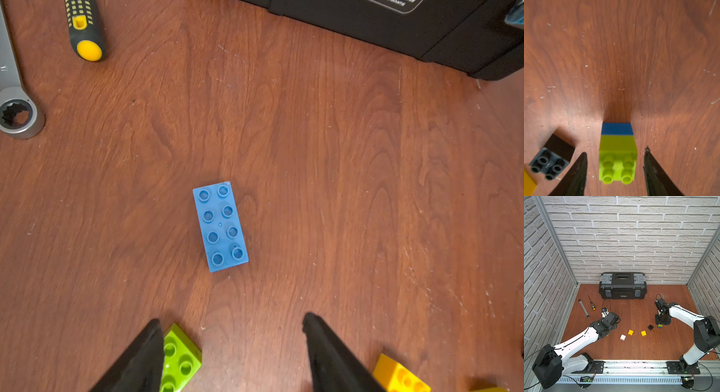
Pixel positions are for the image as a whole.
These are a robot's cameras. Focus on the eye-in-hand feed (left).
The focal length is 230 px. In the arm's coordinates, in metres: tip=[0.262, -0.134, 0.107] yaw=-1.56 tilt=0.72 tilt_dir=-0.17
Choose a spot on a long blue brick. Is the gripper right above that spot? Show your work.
Long blue brick: at (220, 227)
Spot straight below the gripper: (221, 286)
Error right in the image ≈ -0.003 m
Error up in the image ≈ 0.044 m
Image right, in the arm's axes = (cos(yaw), sin(yaw)) = (cos(-1.56), sin(-1.56)) = (0.011, -1.000)
Image up, in the arm's axes = (-sin(yaw), cos(yaw)) = (1.000, 0.011)
Move = error right × image right + error up × image up = -0.003 × (0.011, -1.000) + 0.044 × (1.000, 0.011) = (0.044, 0.003) m
New position = tip + move = (0.262, -0.134) + (0.044, 0.003) = (0.306, -0.131) m
Distance to move = √(0.044² + 0.003²) = 0.044 m
Lined up (within 0.02 m)? 0.044 ≥ 0.02, so no
